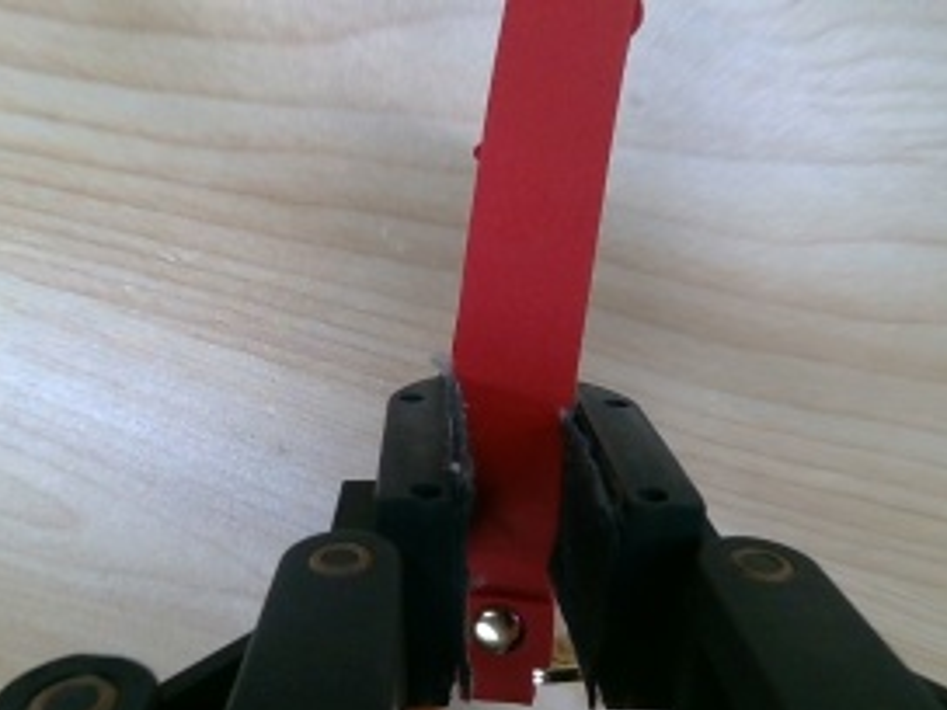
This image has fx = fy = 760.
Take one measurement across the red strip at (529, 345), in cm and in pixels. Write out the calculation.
Actual size ~ 1.5 cm
Edge pixels: (458, 336), (575, 352)
Size in the image = sqrt((575 - 458)**2 + (352 - 336)**2) = 118 px
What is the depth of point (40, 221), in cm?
15.7
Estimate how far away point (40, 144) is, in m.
0.154
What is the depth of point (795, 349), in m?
0.163
